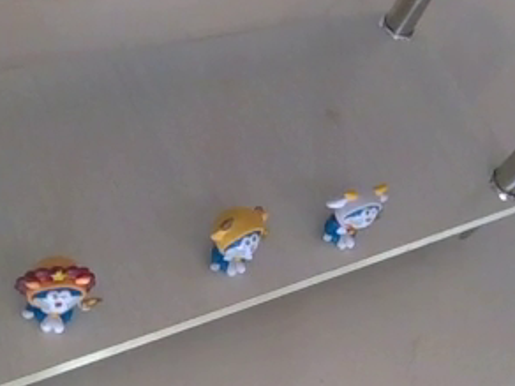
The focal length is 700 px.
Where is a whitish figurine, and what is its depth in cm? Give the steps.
Position in the image: (242, 226)
Edge pixels: (214, 241), (260, 241)
Size in pixels = 260 - 214 = 46 px
Real size: about 2.6 cm
Distance = focal length * real size / size in pixels = 700 * 2.6 / 46 = 39.6 cm
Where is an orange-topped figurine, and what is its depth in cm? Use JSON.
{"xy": [57, 286], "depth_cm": 33.8}
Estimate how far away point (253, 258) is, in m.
0.424
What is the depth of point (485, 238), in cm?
57.2
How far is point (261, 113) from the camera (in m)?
0.485
